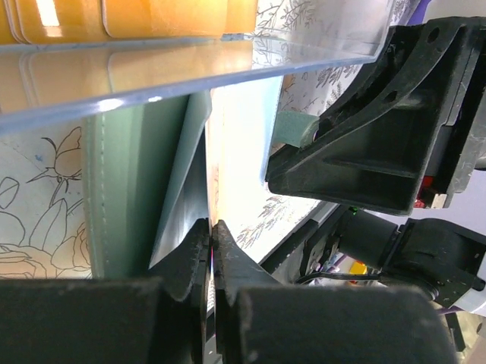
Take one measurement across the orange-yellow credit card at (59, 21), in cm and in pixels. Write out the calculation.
Real span: about 2.0 cm
Endpoints: (20, 21), (102, 21)
Apparent span = 102 - 20 = 82 px
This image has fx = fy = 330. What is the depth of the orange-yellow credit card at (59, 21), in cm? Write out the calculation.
Distance = focal length * real span / apparent span = 330 * 2.0 / 82 = 8.0 cm
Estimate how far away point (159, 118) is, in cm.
12.0
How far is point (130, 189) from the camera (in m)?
0.126
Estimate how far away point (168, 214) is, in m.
0.140
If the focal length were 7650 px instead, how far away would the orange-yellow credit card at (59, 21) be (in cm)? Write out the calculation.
Distance = focal length * real span / apparent span = 7650 * 2.0 / 82 = 186.6 cm
